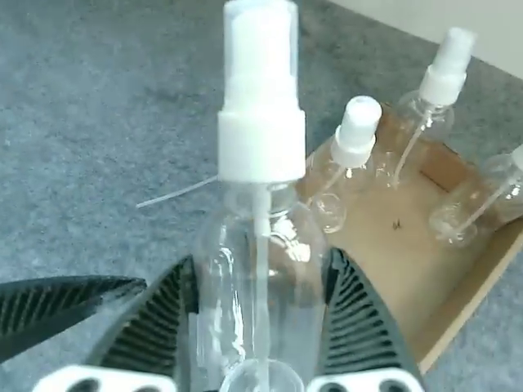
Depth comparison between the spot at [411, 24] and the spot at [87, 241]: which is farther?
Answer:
The spot at [411, 24]
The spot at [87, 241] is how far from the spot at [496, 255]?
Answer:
31.0 centimetres
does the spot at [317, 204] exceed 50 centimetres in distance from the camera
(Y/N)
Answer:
N
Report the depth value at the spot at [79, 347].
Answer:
26.9 centimetres
